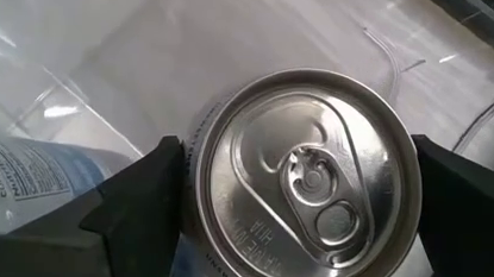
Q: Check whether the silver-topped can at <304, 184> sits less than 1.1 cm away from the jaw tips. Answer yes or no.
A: no
